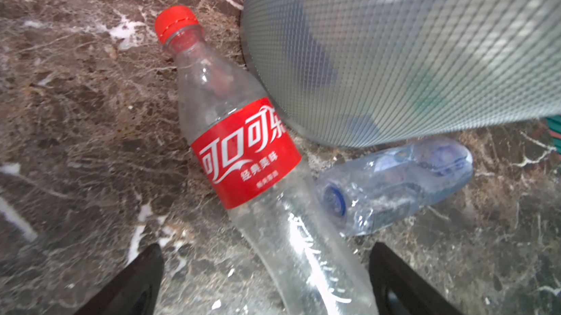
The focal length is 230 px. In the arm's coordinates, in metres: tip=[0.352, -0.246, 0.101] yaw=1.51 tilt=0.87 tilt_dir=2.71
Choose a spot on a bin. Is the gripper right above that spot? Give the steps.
Bin: at (403, 33)
Where the gripper would land: (214, 235)
Error right in the image ≈ 0.051 m
Error up in the image ≈ 0.086 m
Image right, in the arm's axes = (cos(yaw), sin(yaw)) = (cos(1.51), sin(1.51)) = (0.061, 0.998)
Image up, in the arm's axes = (-sin(yaw), cos(yaw)) = (-0.998, 0.061)
Move = error right * image right + error up * image up = 0.051 * (0.061, 0.998) + 0.086 * (-0.998, 0.061) = (-0.083, 0.056) m
New position = tip + move = (0.352, -0.246) + (-0.083, 0.056) = (0.269, -0.190) m
Length of the move = sqrt((-0.083)^2 + 0.056^2) = 0.100 m
Lined up (within 0.02 m)? 0.100 >= 0.02, so no
